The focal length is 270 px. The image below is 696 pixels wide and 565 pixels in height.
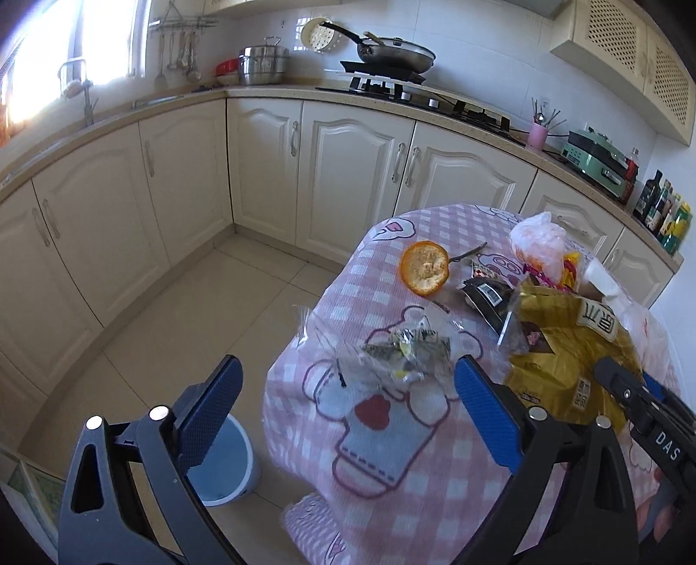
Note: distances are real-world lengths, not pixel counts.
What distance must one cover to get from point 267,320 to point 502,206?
3.100ft

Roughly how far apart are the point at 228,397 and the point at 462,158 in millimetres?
850

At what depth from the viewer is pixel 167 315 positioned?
36.94 inches

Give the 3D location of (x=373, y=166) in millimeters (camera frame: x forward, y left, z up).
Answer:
(856, -87, 398)

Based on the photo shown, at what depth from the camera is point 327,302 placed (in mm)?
198

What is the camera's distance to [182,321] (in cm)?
93.4

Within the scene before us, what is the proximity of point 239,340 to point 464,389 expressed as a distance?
3.159 ft

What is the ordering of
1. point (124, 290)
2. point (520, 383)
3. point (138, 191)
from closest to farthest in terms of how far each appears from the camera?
point (520, 383) < point (138, 191) < point (124, 290)

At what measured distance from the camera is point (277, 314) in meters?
1.051

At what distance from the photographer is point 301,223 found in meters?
1.152

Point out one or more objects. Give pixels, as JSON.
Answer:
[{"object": "clear crumpled wrapper", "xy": [400, 352]}]

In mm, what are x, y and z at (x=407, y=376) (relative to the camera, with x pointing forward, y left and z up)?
(153, -36, -56)

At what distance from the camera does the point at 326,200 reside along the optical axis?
3.347 feet

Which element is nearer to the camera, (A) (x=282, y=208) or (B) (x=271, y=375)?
(B) (x=271, y=375)

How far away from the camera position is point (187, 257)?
1.109m

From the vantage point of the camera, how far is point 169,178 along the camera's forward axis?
827 mm

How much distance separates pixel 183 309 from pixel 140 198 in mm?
492

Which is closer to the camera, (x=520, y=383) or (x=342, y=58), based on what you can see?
(x=520, y=383)
